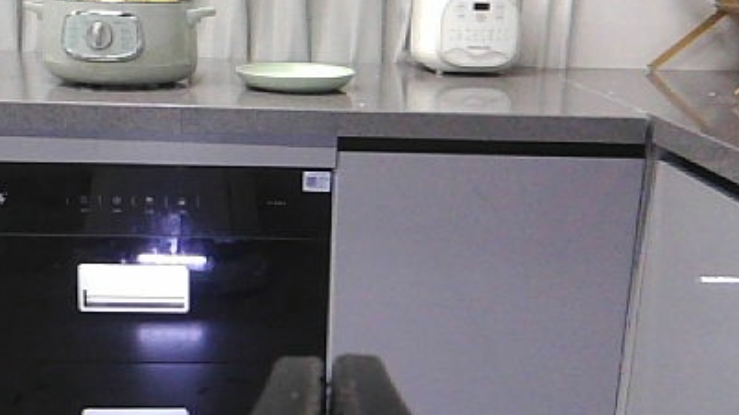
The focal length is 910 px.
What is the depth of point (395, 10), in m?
1.905
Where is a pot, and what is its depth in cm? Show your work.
Location: (96, 41)
Opposite edges: (43, 37), (194, 44)
Size in the image = √((194 - 43)² + (44 - 37)²) = 151 px
Actual size ≈ 23.0 cm
Depth = focal length · actual size / size in the image = 910 · 23.0 / 151 = 138.6 cm
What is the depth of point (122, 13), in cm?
136.6
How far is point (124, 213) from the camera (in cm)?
134.2
